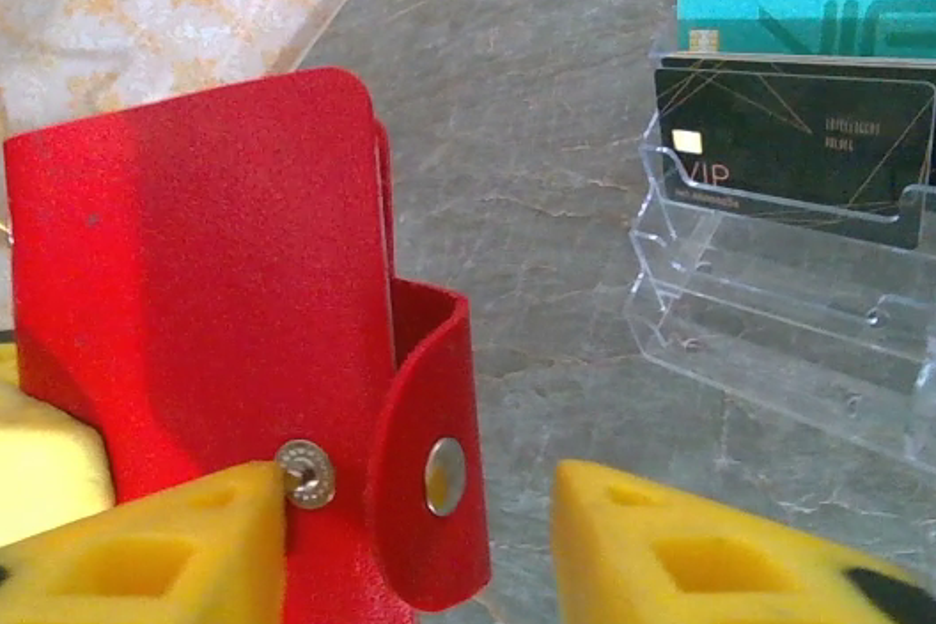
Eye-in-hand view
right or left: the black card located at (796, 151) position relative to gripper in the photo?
Right

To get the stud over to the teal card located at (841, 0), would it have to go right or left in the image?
Right

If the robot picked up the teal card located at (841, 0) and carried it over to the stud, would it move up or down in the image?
Down

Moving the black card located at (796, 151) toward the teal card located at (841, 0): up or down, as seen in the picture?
Up

